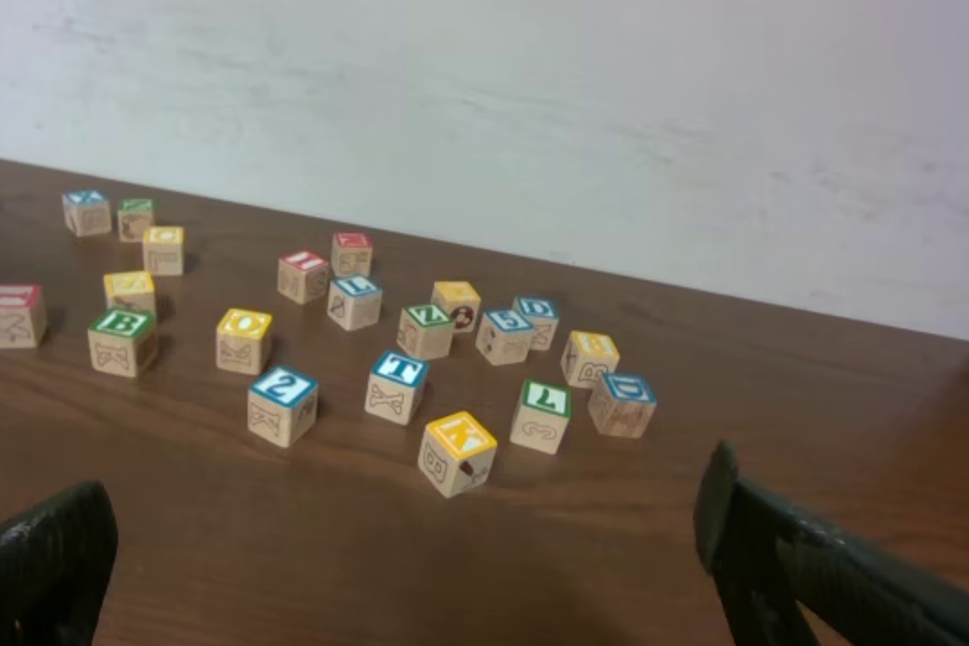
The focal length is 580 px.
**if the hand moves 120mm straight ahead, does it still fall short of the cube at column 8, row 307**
Yes

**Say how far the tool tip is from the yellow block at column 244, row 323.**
0.302m

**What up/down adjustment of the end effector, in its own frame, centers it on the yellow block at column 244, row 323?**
Down 0.087m

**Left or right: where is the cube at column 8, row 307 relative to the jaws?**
Left

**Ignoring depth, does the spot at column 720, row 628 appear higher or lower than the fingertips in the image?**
Lower

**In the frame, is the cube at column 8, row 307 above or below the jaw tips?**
Above

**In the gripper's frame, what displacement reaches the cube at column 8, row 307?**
Left 0.244m, down 0.070m and forward 0.255m

